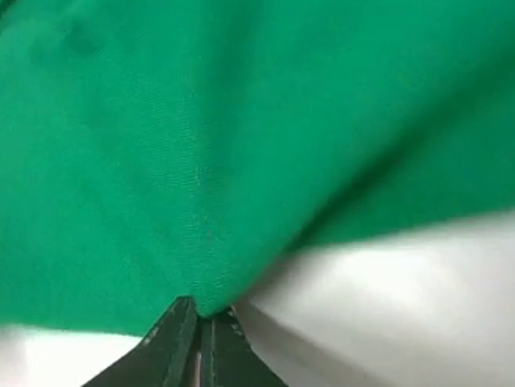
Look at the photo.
Q1. gripper has to go right for the green cloth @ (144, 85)? (yes/no)
A1. No.

Q2. How far to go forward till I'm level with the green cloth? Measure in cm. Say it as you would aloud.
A2. Five centimetres.

